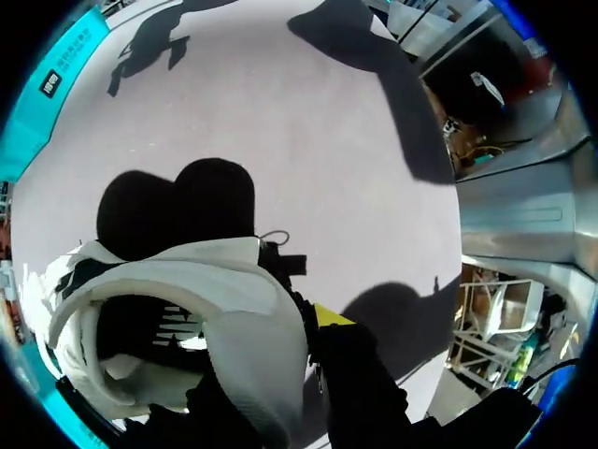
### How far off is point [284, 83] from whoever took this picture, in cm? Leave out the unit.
16.1

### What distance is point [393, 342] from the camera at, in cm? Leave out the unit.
17.7

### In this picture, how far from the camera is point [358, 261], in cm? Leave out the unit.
16.9

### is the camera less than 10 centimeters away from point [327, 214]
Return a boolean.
false

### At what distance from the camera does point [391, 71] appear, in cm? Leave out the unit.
18.5

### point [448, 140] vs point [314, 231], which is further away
point [448, 140]

